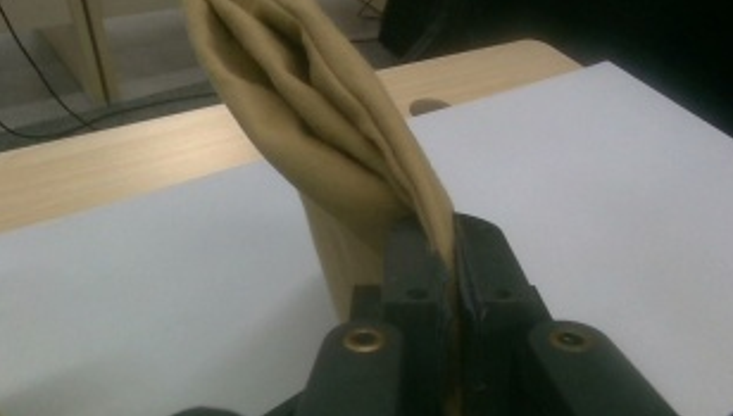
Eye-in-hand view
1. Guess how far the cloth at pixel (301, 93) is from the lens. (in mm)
120 mm
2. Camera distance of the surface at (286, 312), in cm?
28.5 cm
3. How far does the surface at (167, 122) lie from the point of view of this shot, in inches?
16.5 in
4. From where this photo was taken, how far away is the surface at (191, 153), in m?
0.399 m
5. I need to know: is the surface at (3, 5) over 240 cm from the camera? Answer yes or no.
no
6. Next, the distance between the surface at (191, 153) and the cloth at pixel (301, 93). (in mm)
303 mm
